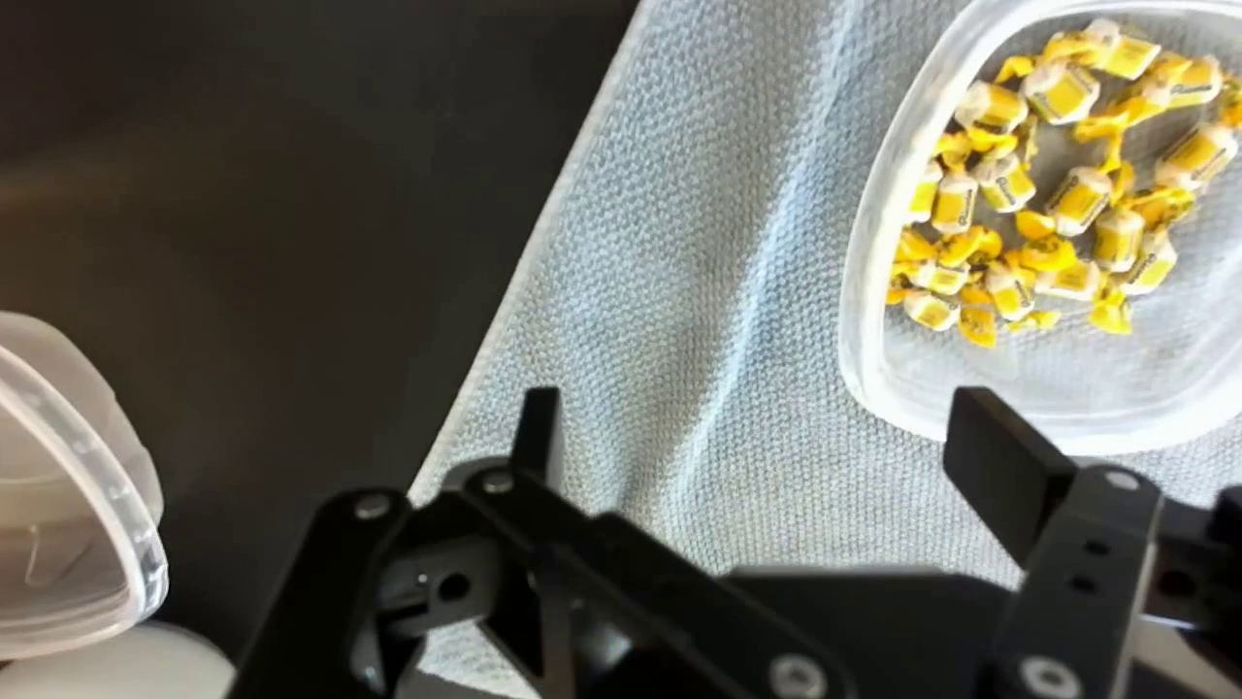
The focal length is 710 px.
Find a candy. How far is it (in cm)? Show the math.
Pixel: (933, 309)
Edge pixels: (902, 301), (957, 320)
Apparent span = √((957 - 902)² + (320 - 301)²) = 58 px
Physical span ≈ 2.5 cm
Depth = focal length · physical span / apparent span = 710 · 2.5 / 58 = 30.6 cm
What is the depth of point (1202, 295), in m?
0.287
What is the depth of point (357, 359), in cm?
31.5
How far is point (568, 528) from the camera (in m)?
0.097
